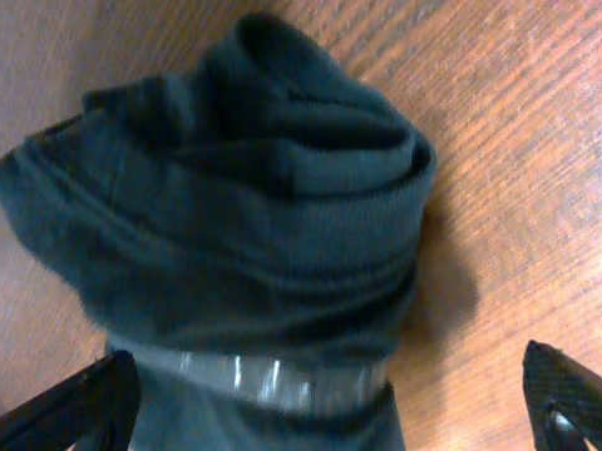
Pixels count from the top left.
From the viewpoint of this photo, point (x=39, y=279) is 0.203 metres away.
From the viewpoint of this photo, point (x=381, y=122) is 0.107 metres away.
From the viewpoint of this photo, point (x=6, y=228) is 0.202 metres away.
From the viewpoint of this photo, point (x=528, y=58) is 0.095 metres away.
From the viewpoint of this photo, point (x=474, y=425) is 0.128 metres away.
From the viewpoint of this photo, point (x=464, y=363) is 0.124 metres away.
